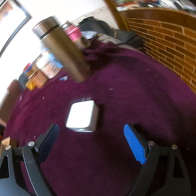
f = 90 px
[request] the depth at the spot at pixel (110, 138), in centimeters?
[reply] 12.9 centimeters.
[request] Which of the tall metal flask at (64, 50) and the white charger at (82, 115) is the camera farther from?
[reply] It would be the tall metal flask.
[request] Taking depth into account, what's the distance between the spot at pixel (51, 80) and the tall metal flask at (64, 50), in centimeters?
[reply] Looks like 24.0 centimeters.
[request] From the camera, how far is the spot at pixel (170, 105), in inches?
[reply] Around 4.1 inches.
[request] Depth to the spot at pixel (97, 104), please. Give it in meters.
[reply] I'd say 0.179 meters.
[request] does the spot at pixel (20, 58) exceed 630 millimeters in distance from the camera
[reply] Yes.
